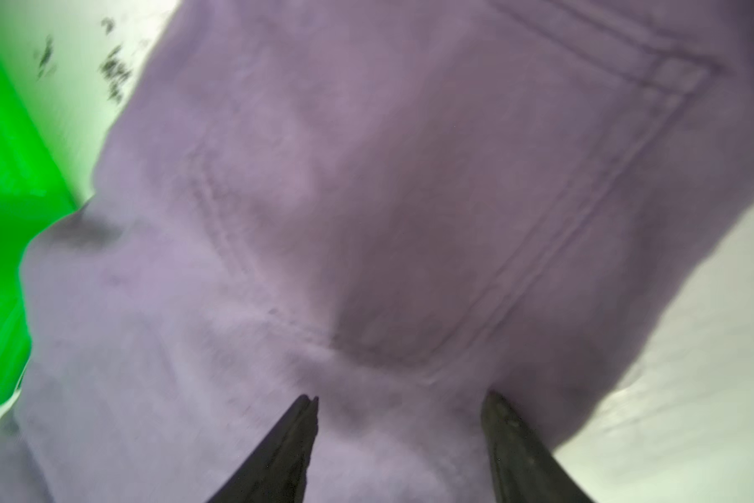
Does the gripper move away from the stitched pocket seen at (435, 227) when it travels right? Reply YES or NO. NO
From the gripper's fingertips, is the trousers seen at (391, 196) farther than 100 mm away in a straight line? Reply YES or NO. NO
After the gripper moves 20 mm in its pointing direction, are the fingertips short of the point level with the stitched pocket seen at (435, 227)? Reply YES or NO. YES
